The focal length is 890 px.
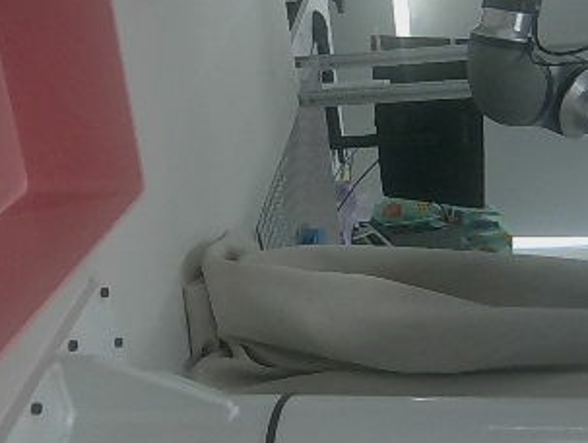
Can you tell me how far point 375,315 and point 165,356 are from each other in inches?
10.15

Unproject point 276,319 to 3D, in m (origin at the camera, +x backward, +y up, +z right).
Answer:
(-1.099, -0.120, -0.022)

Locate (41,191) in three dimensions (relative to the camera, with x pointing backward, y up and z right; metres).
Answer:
(-0.740, 0.025, -0.211)

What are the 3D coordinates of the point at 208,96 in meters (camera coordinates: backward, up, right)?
(-1.270, 0.180, -0.122)

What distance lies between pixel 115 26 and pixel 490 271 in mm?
663

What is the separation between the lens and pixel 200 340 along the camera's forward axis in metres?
1.154

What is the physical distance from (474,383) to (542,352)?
3.51 inches

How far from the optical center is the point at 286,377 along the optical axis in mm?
1150

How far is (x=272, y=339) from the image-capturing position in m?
1.120

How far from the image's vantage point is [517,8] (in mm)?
1326

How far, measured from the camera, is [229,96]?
1.388 metres

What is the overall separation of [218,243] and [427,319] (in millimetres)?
304

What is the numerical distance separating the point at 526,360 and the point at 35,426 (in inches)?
24.25

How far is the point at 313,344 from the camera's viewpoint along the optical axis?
43.45 inches

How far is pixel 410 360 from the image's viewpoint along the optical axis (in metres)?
1.092

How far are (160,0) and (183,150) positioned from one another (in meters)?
0.194

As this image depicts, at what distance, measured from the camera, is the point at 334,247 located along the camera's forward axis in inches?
46.99

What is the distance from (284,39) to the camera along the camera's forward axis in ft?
5.902
